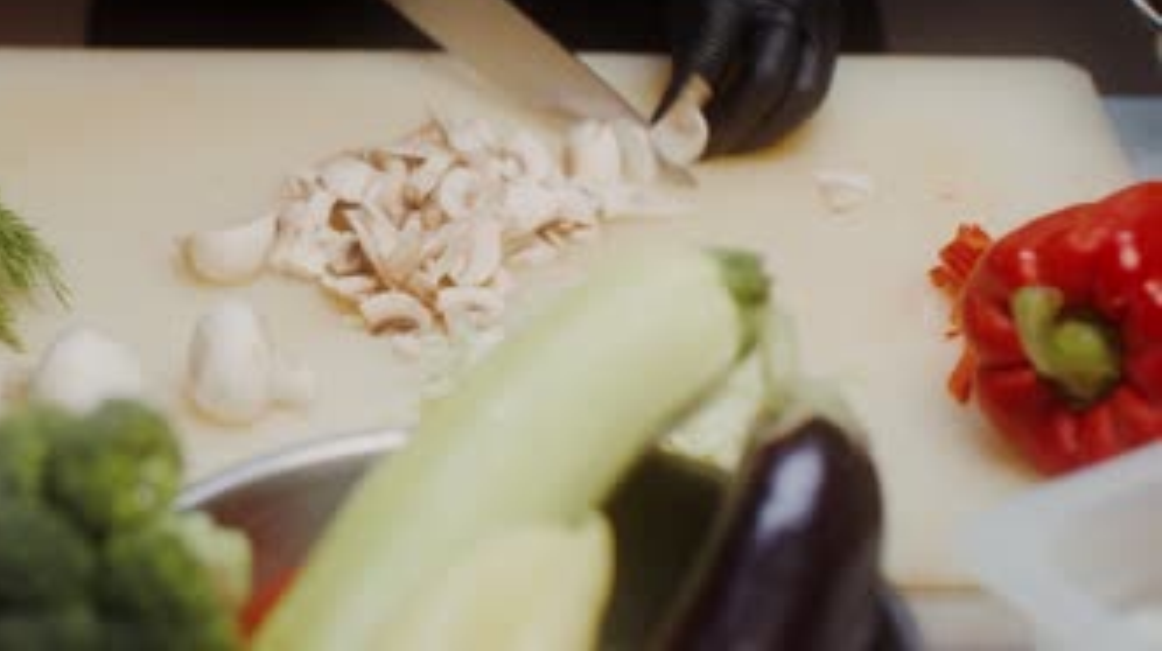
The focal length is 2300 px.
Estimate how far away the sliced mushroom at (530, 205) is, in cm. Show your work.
Edges: (501, 206), (558, 206)
Real size ≈ 3.1 cm
Size in the image = 558 - 501 = 57 px
Depth = focal length · real size / size in the image = 2300 · 3.1 / 57 = 125.1 cm
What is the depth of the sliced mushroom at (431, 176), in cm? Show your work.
Edges: (448, 152), (411, 204)
Real size ≈ 3.6 cm
Size in the image = √((448 - 411)² + (204 - 152)²) = 64 px
Depth = focal length · real size / size in the image = 2300 · 3.6 / 64 = 129.4 cm
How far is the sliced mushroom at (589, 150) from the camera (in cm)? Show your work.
Edges: (592, 121), (592, 187)
Real size ≈ 3.9 cm
Size in the image = 187 - 121 = 66 px
Depth = focal length · real size / size in the image = 2300 · 3.9 / 66 = 135.9 cm
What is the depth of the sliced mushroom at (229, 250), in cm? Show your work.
Edges: (183, 260), (276, 236)
Real size ≈ 5.2 cm
Size in the image = √((276 - 183)² + (260 - 236)²) = 96 px
Depth = focal length · real size / size in the image = 2300 · 5.2 / 96 = 124.6 cm
